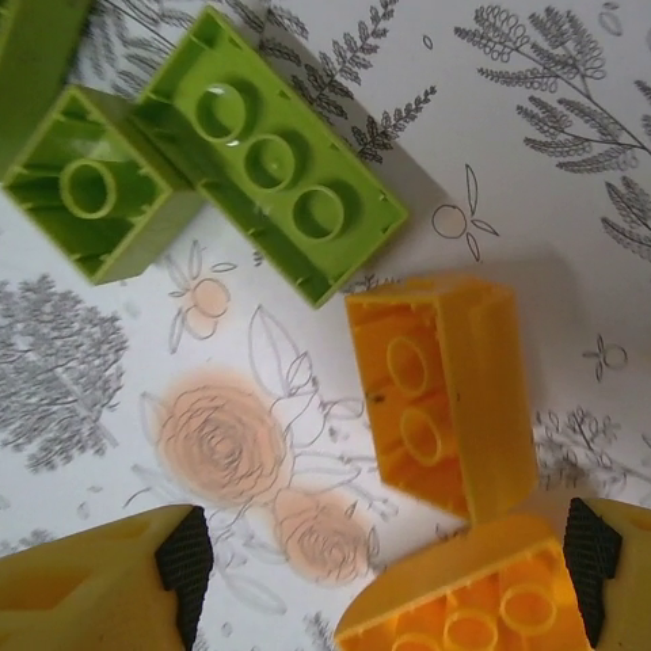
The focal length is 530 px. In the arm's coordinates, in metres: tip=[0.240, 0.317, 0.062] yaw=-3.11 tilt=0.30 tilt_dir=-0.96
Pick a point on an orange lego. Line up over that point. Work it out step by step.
Orange lego: at (472, 434)
Going straight down, the gripper lands at: (407, 457)
Offset right in the picture ≈ 0.014 m
Offset up in the picture ≈ 0.012 m
Picture right, in the arm's axes = (cos(yaw), sin(yaw)) = (cos(-3.11), sin(-3.11)) = (-1.000, -0.032)
Picture up, in the arm's axes = (-sin(yaw), cos(yaw)) = (0.032, -1.000)
Move = offset right · picture right + offset up · picture up = 0.014 · (-1.000, -0.032) + 0.012 · (0.032, -1.000) = (-0.014, -0.012) m
New position = tip + move = (0.240, 0.317) + (-0.014, -0.012) = (0.226, 0.305) m
Length of the move = √((-0.014)² + (-0.012)²) = 0.018 m
Lined up already (within 0.02 m)? 0.018 < 0.02, so yes
